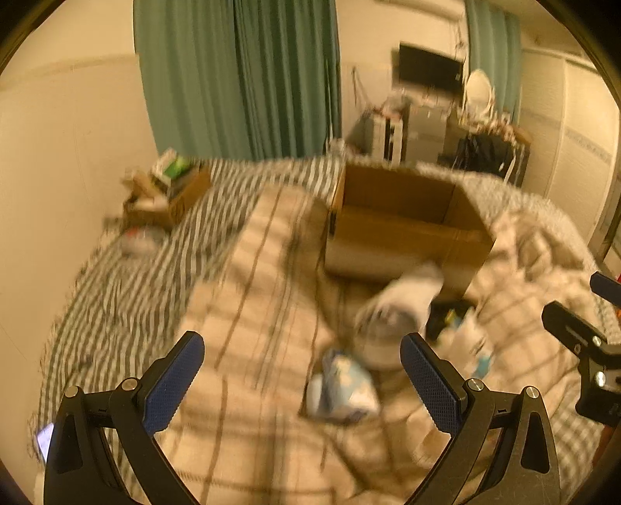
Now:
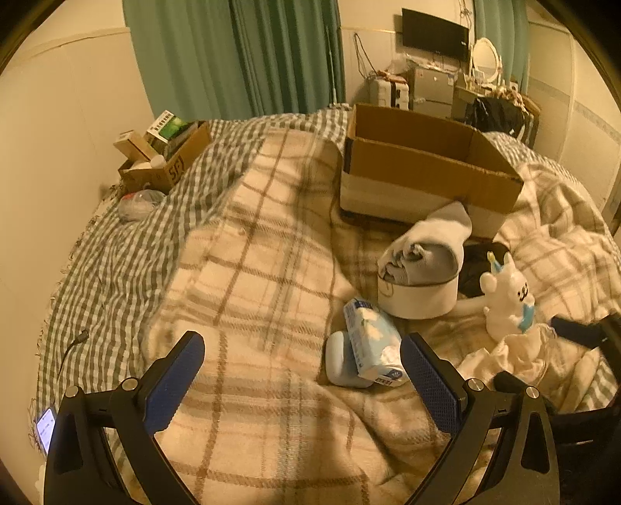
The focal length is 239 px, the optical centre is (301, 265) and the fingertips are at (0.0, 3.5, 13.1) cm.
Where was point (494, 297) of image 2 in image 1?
[450, 352]
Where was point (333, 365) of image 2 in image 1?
[312, 404]
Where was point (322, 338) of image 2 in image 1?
[304, 380]
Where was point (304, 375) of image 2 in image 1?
[288, 410]
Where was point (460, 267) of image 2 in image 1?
[424, 325]
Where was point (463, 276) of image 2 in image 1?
[431, 328]
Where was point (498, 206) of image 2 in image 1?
[470, 261]
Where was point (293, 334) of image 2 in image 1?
[280, 376]
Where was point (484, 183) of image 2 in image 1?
[456, 246]
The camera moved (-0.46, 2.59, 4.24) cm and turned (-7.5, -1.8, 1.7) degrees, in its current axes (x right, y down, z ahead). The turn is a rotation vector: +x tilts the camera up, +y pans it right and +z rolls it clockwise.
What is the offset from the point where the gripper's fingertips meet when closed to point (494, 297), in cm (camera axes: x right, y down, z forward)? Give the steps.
Match in image 1: (450, 352)
Lens distortion: too large to triangulate
Depth ≈ 13.9 cm
Right of the camera ≈ 15.0 cm
Down from the camera ≈ 2.4 cm
Offset = (right, down, depth) - fingertips = (15.0, 2.4, 13.9) - (0.0, 3.5, 13.1) = (15.0, -1.1, 0.8) cm
Between the fingers? no
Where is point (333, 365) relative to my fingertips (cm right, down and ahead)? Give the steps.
Match in image 1: (312, 404)
Lens distortion: large, but it has little effect on this depth
With the camera's turn undone = (312, 404) rotated by (7.5, 1.8, -1.7) degrees = (322, 365)
Parallax in x = 322 - 333 = -11 px
Pixels from centre = 322 - 301 = 21 px
Depth = (focal length * move right - pixels from centre * move ahead) / parallax = (239 * (-0.46) - 21 * 4.24) / (-11) = (-109.94 - 89.04) / (-11) = -198.98 / (-11) = 18.1 cm
Right of the camera ≈ 2.6 cm
Down from the camera ≈ 8.1 cm
Offset = (right, down, depth) - fingertips = (2.6, 8.1, 18.1) - (0.0, 3.5, 13.1) = (2.6, 4.6, 5.0) cm
Between the fingers? no
